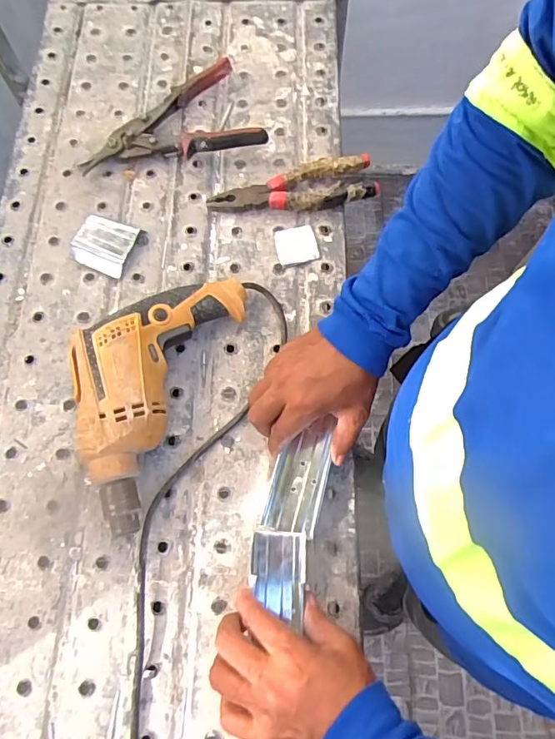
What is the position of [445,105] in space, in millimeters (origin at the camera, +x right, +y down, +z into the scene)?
(467, -735, 1406)

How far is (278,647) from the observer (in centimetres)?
36.1

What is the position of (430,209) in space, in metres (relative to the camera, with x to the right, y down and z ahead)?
(0.115, -0.121, 0.381)

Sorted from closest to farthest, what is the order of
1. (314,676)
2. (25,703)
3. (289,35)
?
(314,676) → (25,703) → (289,35)

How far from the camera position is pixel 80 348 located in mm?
467

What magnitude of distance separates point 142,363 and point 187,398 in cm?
6.6

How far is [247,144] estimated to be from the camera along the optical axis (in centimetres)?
60.8

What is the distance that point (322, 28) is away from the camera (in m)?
0.704

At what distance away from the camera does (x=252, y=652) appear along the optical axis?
365 millimetres

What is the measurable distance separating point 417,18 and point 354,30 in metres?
0.146

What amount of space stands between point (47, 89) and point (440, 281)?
596 mm

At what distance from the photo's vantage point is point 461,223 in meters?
0.374

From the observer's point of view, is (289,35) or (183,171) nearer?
(183,171)

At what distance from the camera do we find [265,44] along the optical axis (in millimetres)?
694

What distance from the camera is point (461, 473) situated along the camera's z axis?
0.263 metres

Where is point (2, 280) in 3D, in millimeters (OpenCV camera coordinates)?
(-309, -100, 567)

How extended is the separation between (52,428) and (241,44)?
0.567 metres

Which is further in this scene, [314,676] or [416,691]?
[416,691]

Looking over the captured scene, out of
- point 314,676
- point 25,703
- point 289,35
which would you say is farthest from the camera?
point 289,35

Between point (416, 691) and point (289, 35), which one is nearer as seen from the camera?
point (289, 35)

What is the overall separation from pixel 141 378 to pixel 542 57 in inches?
15.02

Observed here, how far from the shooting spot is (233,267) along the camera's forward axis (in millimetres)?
569

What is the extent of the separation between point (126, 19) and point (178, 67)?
0.125 m
